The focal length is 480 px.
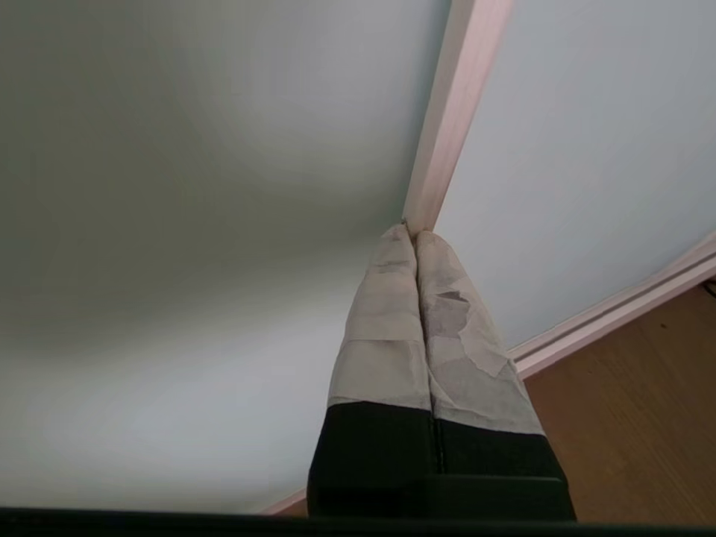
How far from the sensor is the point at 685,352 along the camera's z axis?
99.5 centimetres

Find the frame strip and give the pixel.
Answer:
[447,118]

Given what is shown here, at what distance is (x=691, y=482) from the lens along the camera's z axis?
0.90 meters

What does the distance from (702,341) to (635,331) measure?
13.3 cm

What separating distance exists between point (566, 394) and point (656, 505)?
0.25 meters

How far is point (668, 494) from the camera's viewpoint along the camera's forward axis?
2.935 feet

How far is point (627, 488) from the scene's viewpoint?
2.953ft

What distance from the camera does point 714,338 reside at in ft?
3.25

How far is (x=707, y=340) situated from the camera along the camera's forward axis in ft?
3.27

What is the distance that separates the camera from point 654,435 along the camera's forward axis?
3.124 feet

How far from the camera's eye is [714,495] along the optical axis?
0.87 metres

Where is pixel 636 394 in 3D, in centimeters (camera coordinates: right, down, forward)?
(57.4, 25.9, 97.9)

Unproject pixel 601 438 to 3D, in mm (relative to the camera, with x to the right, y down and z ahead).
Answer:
(484, 337, 947)

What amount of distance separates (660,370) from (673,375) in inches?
1.01
